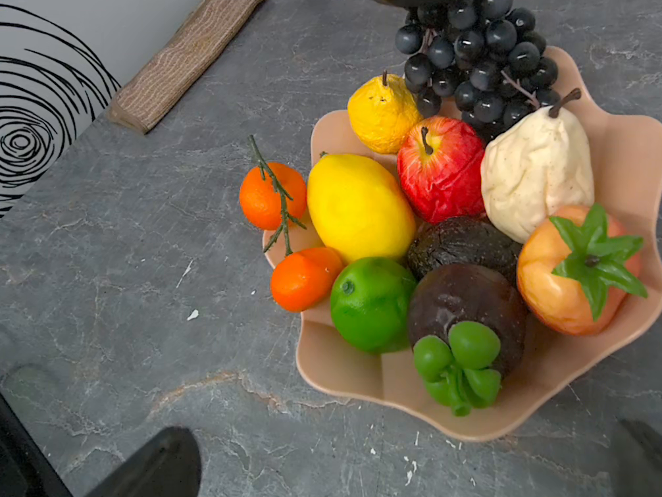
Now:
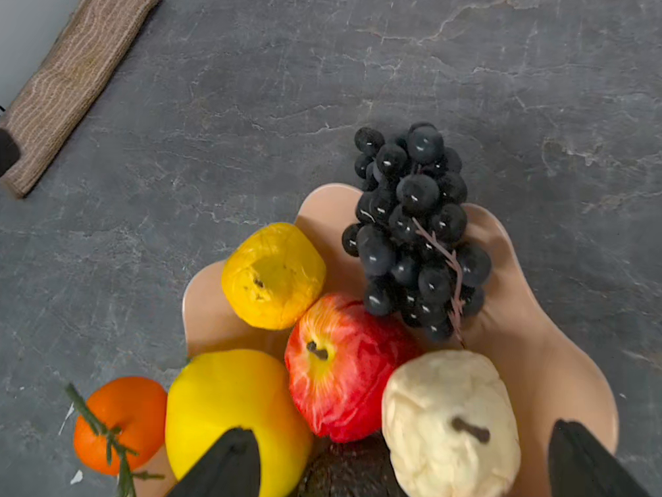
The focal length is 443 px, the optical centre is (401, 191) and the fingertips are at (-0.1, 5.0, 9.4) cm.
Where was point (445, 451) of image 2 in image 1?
[540, 150]
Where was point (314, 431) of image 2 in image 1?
[424, 200]
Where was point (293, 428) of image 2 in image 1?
[403, 209]
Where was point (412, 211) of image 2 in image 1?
[493, 50]
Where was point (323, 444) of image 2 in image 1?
[426, 224]
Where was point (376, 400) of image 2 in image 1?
[475, 168]
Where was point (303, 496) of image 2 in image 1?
[411, 253]
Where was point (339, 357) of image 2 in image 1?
[446, 139]
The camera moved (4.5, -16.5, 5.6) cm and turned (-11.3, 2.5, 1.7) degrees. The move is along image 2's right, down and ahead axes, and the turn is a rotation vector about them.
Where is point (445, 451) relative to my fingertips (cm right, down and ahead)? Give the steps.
Match in image 1: (540, 150)
Lens distortion: small
With the camera's turn undone = (540, 150) rotated by (11.3, -2.5, -1.7) degrees = (521, 56)
Shift in y = 56 - 451 = -395 px
Pixels from centre = 56 - 191 = -135 px
Depth = (focal length × move down - pixels from centre × move ahead) / shift = (443 × (-16.5) - (-135) × 5.6) / (-395) = (-7309.5 - (-756)) / (-395) = -6553.5 / (-395) = 16.6 cm
Right of the camera ≈ 1.7 cm
Down from the camera ≈ 9.1 cm
From the fingertips = (right, down, depth) - fingertips = (1.7, 9.1, 16.6) - (-0.1, 5.0, 9.4) = (1.8, 4.1, 7.2) cm
Between the fingers? no
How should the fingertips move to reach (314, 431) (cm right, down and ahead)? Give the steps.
Match in image 1: (424, 200)
Lens distortion: small
With the camera's turn undone = (424, 200) rotated by (11.3, -2.5, -1.7) degrees = (404, 111)
Shift in y = 111 - 431 = -320 px
Pixels from centre = 111 - 191 = -80 px
Depth = (focal length × move down - pixels from centre × move ahead) / shift = (443 × (-16.5) - (-80) × 5.6) / (-320) = (-7309.5 - (-448)) / (-320) = -6861.5 / (-320) = 21.4 cm
Right of the camera ≈ -4.2 cm
Down from the camera ≈ 10.8 cm
From the fingertips = (right, down, depth) - fingertips = (-4.2, 10.8, 21.4) - (-0.1, 5.0, 9.4) = (-4.1, 5.8, 12.0) cm
Between the fingers? no
